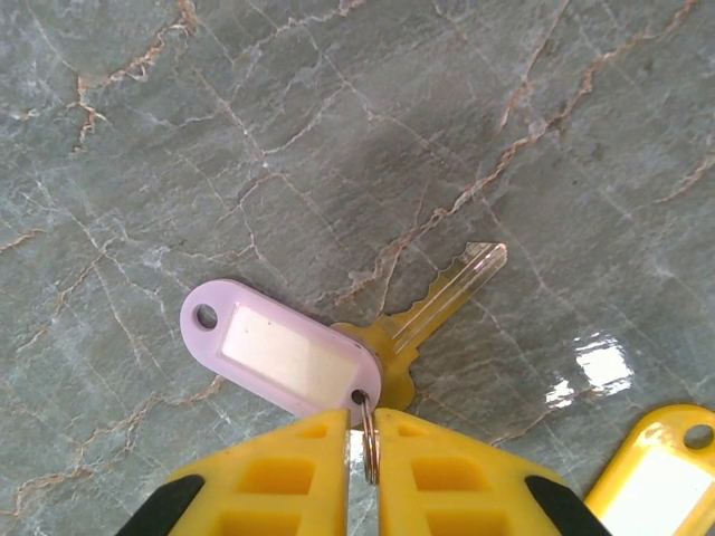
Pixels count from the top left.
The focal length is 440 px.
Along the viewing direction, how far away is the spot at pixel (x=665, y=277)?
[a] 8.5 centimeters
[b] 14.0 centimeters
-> a
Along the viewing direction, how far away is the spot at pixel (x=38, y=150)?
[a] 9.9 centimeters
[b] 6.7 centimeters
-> a
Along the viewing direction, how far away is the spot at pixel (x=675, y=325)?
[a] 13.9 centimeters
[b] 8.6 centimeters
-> b
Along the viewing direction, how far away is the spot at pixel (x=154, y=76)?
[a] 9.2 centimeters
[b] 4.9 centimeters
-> a
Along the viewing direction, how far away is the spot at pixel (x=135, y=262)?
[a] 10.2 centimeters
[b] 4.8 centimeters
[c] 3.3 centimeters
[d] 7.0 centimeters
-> a
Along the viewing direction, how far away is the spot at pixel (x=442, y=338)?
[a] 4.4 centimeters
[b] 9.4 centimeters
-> b
